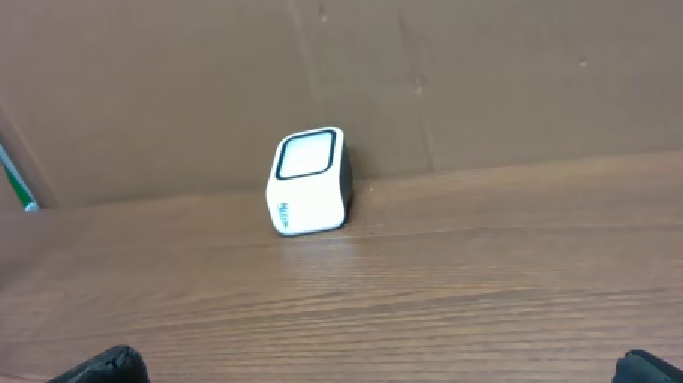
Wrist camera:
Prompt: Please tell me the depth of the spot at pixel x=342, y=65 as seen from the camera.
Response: 627 mm

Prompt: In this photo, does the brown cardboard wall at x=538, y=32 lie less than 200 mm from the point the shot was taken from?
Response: No

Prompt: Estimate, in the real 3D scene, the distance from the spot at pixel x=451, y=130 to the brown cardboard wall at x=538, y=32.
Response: 155 mm

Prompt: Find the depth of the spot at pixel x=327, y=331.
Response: 404 mm

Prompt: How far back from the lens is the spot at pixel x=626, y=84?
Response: 509 mm

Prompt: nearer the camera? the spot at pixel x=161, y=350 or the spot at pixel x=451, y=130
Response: The spot at pixel x=161, y=350

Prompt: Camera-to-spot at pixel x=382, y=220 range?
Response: 555 mm

